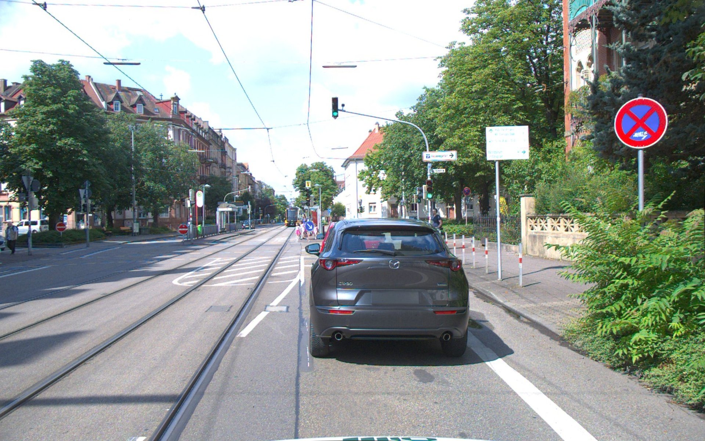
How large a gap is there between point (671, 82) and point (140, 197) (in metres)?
62.6

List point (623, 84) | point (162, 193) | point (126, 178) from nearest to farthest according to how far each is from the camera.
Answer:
point (623, 84) → point (126, 178) → point (162, 193)

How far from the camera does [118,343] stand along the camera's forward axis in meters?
7.53

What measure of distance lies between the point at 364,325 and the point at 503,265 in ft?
39.9

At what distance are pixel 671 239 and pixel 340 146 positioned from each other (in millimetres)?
54545

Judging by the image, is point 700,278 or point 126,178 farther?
point 126,178

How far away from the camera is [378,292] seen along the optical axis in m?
6.15

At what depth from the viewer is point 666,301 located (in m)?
5.76

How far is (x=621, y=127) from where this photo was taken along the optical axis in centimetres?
748

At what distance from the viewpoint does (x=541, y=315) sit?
9.79 m

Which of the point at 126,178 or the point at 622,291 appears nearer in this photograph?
the point at 622,291

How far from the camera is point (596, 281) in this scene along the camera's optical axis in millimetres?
6746

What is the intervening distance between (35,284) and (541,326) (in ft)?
43.9

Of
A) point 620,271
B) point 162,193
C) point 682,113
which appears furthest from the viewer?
point 162,193

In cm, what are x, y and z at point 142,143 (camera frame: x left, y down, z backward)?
(2377, -771, -6521)

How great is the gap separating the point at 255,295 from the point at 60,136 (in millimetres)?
38844

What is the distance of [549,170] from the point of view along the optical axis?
20655mm

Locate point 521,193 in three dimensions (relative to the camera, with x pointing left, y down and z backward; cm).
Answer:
(-589, -81, -2138)

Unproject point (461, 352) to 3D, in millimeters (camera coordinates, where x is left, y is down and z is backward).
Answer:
(-1094, 1377, -6303)

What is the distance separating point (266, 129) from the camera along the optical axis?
28959 millimetres

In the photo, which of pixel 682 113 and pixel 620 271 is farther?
pixel 682 113

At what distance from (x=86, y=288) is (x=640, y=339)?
40.1 ft

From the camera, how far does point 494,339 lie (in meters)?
7.95
